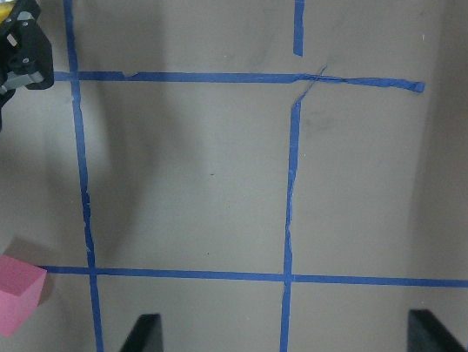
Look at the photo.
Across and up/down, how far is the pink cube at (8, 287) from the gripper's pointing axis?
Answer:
It's 11.6 inches left and 3.9 inches down.
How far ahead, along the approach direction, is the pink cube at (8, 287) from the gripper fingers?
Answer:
Estimated 11.3 inches.
